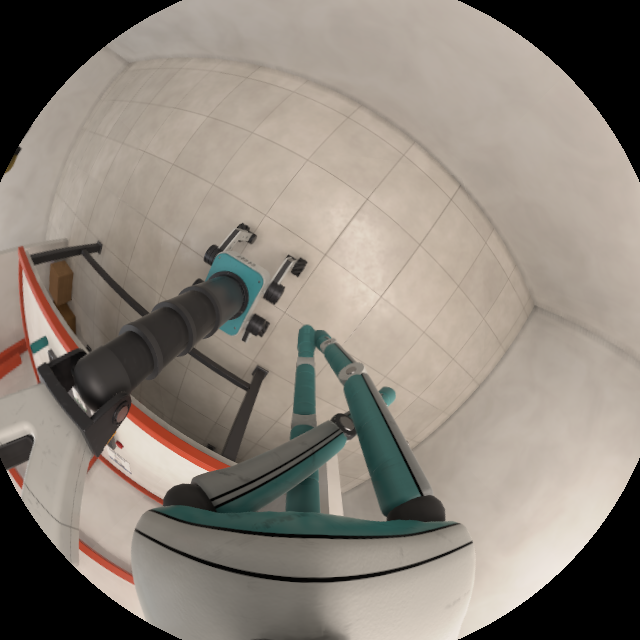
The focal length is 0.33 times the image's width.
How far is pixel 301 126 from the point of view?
0.836 metres

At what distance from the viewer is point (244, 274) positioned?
0.735 m

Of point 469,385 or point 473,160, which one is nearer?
point 473,160

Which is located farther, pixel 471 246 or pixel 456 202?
pixel 471 246

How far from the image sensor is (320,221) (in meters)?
1.040

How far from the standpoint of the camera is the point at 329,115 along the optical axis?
809 millimetres

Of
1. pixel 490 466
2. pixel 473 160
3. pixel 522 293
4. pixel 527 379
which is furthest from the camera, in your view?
pixel 522 293

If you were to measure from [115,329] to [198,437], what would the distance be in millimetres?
1283

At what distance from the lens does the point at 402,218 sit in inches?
40.67

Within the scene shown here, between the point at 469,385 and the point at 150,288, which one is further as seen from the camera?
the point at 469,385

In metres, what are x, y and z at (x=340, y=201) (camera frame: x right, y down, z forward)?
(0.110, -0.638, 1.003)

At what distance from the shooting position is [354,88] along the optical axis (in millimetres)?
647

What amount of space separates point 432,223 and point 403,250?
0.268 m

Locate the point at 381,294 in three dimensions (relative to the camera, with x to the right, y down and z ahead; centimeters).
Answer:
(35.7, -14.8, 117.9)

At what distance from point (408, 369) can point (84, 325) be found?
3104mm

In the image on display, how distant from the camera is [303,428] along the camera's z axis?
10.3 centimetres

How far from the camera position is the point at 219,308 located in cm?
54.3

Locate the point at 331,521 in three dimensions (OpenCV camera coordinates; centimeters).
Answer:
(0.2, 3.0, 2.1)

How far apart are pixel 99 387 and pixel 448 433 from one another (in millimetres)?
2176

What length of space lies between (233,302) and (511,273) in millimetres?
1873

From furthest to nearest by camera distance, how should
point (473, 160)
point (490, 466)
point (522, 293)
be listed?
point (522, 293) > point (490, 466) > point (473, 160)

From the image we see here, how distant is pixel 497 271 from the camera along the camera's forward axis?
112.8 centimetres

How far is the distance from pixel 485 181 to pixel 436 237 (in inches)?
19.39
